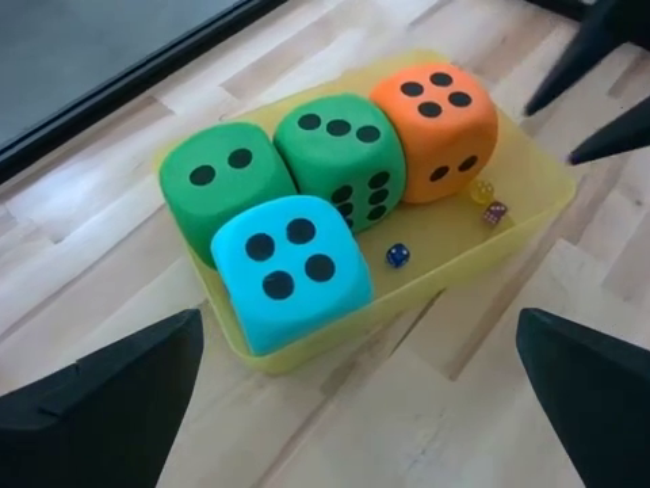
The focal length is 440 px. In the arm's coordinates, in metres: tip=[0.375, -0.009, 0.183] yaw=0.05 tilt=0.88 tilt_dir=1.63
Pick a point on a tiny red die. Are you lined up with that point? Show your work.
Tiny red die: at (496, 210)
Going straight down, the gripper lands at: (344, 435)
Gap right in the picture ~ 0.124 m
Gap up in the picture ~ 0.165 m
Picture right, in the arm's axes = (cos(yaw), sin(yaw)) = (cos(0.05), sin(0.05)) = (0.999, 0.050)
Picture up, in the arm's axes = (-sin(yaw), cos(yaw)) = (-0.050, 0.999)
Move = gap right * picture right + gap up * picture up = 0.124 * (0.999, 0.050) + 0.165 * (-0.050, 0.999) = (0.116, 0.171) m
Goal = tip + move = (0.375, -0.009) + (0.116, 0.171) = (0.491, 0.162) m
Length of the move = sqrt(0.116**2 + 0.171**2) = 0.207 m
Lined up (within 0.02 m)? 0.207 >= 0.02, so no
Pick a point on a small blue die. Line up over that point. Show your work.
Small blue die: at (398, 252)
Going straight down, the gripper lands at: (344, 435)
Gap right in the picture ~ 0.042 m
Gap up in the picture ~ 0.126 m
Picture right, in the arm's axes = (cos(yaw), sin(yaw)) = (cos(0.05), sin(0.05)) = (0.999, 0.050)
Picture up, in the arm's axes = (-sin(yaw), cos(yaw)) = (-0.050, 0.999)
Move = gap right * picture right + gap up * picture up = 0.042 * (0.999, 0.050) + 0.126 * (-0.050, 0.999) = (0.036, 0.128) m
Goal = tip + move = (0.375, -0.009) + (0.036, 0.128) = (0.411, 0.119) m
Length of the move = sqrt(0.036**2 + 0.128**2) = 0.133 m
Lined up already (within 0.02 m)? 0.133 >= 0.02, so no
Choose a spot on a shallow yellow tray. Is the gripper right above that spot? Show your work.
Shallow yellow tray: at (415, 228)
Going straight down, the gripper lands at: (344, 435)
Gap right in the picture ~ 0.060 m
Gap up in the picture ~ 0.155 m
Picture right, in the arm's axes = (cos(yaw), sin(yaw)) = (cos(0.05), sin(0.05)) = (0.999, 0.050)
Picture up, in the arm's axes = (-sin(yaw), cos(yaw)) = (-0.050, 0.999)
Move = gap right * picture right + gap up * picture up = 0.060 * (0.999, 0.050) + 0.155 * (-0.050, 0.999) = (0.052, 0.158) m
Goal = tip + move = (0.375, -0.009) + (0.052, 0.158) = (0.427, 0.149) m
Length of the move = sqrt(0.052**2 + 0.158**2) = 0.166 m
Lined up (within 0.02 m)? 0.166 >= 0.02, so no
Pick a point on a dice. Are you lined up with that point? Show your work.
Dice: at (432, 99)
Going straight down, the gripper lands at: (344, 435)
Gap right in the picture ~ 0.066 m
Gap up in the picture ~ 0.215 m
Picture right, in the arm's axes = (cos(yaw), sin(yaw)) = (cos(0.05), sin(0.05)) = (0.999, 0.050)
Picture up, in the arm's axes = (-sin(yaw), cos(yaw)) = (-0.050, 0.999)
Move = gap right * picture right + gap up * picture up = 0.066 * (0.999, 0.050) + 0.215 * (-0.050, 0.999) = (0.055, 0.218) m
Goal = tip + move = (0.375, -0.009) + (0.055, 0.218) = (0.430, 0.209) m
Length of the move = sqrt(0.055**2 + 0.218**2) = 0.225 m
Lined up (within 0.02 m)? 0.225 >= 0.02, so no
